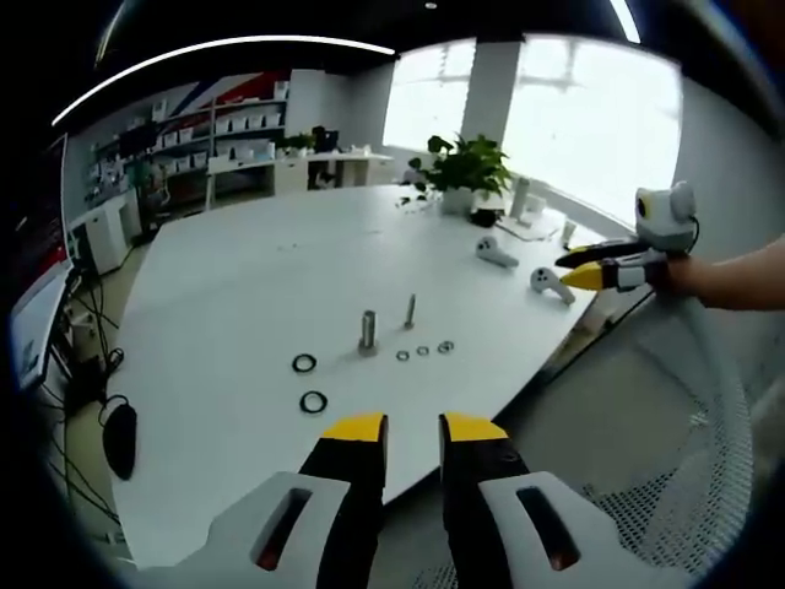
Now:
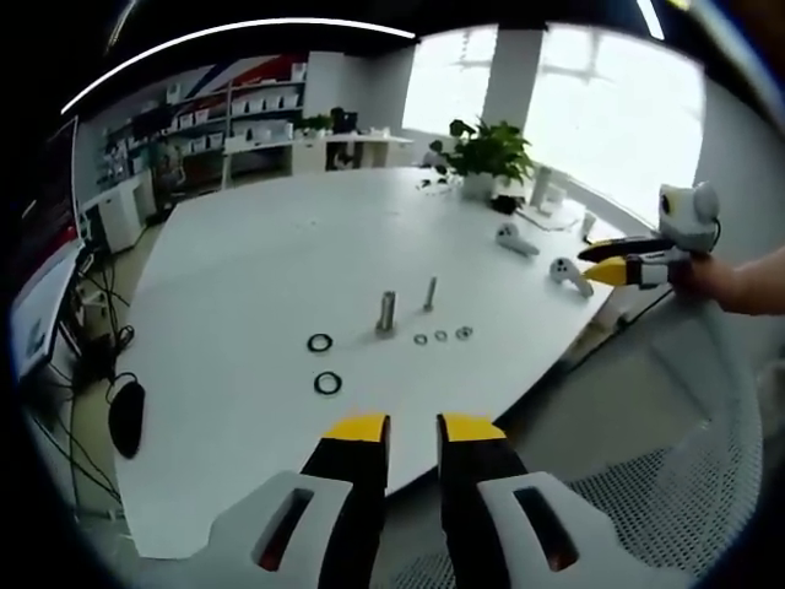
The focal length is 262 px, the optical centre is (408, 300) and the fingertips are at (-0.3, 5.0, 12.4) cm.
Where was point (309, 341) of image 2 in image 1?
[294, 362]
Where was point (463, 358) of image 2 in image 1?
[445, 372]
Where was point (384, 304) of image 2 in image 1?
[365, 323]
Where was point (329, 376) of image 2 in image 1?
[314, 395]
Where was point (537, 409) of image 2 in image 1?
[522, 418]
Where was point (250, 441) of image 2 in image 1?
[239, 459]
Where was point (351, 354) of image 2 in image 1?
[335, 373]
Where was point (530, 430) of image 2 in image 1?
[517, 439]
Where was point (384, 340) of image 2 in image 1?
[367, 358]
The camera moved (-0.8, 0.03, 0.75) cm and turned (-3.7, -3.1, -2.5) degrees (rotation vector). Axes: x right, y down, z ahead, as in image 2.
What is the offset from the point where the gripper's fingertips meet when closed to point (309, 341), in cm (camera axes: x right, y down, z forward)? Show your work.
In image 1: (294, 362)
Lens distortion: small
Corrected for the turn = (294, 362) rotated by (3.7, 3.1, 2.5) degrees = (310, 339)
Parallax in y = 339 - 341 = -2 px, too small to triangulate
Estimated depth ≈ 34.8 cm
Right of the camera ≈ -14.0 cm
Down from the camera ≈ 5.8 cm
From the fingertips = (right, down, depth) - fingertips = (-14.0, 5.8, 34.8) - (-0.3, 5.0, 12.4) = (-13.7, 0.8, 22.4) cm
If I closed now, would that point be between the fingertips? no
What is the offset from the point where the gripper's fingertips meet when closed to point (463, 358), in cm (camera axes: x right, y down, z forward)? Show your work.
In image 1: (445, 372)
Lens distortion: small
Corrected for the turn = (445, 372) rotated by (3.7, 3.1, 2.5) degrees = (456, 356)
Parallax in x = 456 - 463 = -7 px, too small to triangulate
Estimated depth ≈ 36.1 cm
Right of the camera ≈ 7.7 cm
Down from the camera ≈ 8.3 cm
From the fingertips = (right, down, depth) - fingertips = (7.7, 8.3, 36.1) - (-0.3, 5.0, 12.4) = (8.0, 3.3, 23.7) cm
If I closed now, would that point be between the fingertips? no
